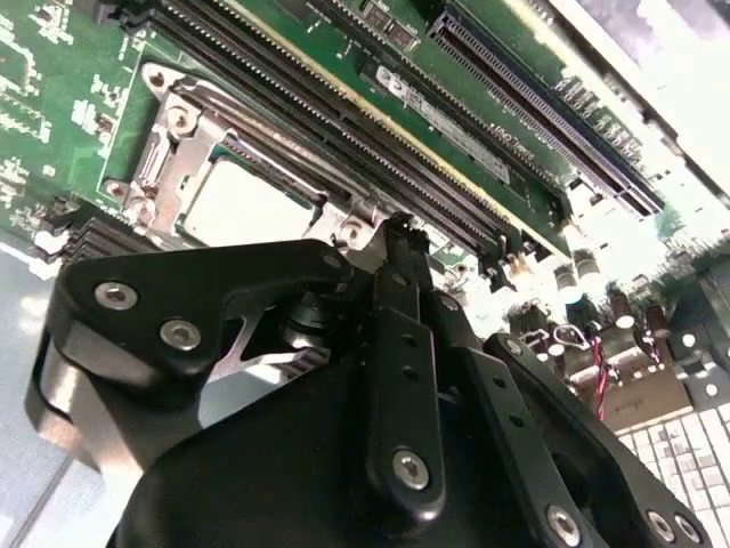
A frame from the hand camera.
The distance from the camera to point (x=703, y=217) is 0.15m.
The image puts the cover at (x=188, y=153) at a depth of 0.15m.
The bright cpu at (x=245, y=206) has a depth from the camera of 0.16m.
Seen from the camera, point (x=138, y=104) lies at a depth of 0.15m.
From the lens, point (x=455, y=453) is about 0.08m away.
